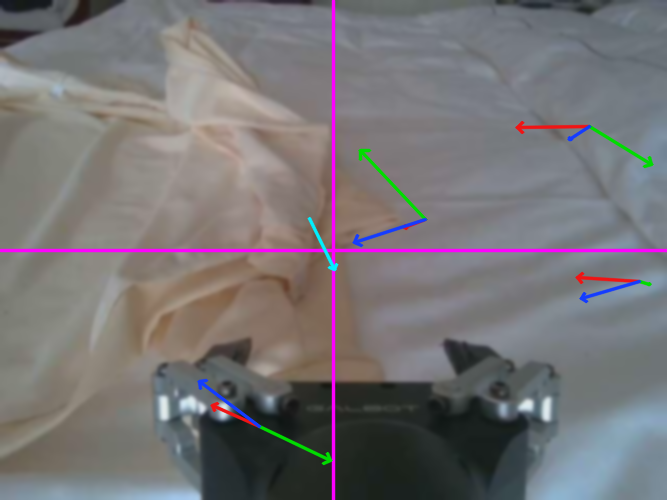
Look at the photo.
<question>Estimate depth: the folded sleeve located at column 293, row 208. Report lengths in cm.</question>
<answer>33.3</answer>
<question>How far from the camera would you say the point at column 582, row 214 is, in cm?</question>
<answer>40.6</answer>
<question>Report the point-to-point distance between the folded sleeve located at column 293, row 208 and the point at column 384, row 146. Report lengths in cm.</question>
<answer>23.4</answer>
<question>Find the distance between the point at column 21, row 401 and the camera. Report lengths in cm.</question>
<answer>23.7</answer>
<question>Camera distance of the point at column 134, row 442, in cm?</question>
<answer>22.2</answer>
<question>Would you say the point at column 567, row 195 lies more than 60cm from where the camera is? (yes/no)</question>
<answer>no</answer>
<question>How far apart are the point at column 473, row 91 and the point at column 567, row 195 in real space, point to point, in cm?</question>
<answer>35.2</answer>
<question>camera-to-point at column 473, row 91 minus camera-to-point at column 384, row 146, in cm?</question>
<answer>18.6</answer>
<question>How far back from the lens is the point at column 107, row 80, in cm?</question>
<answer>65.9</answer>
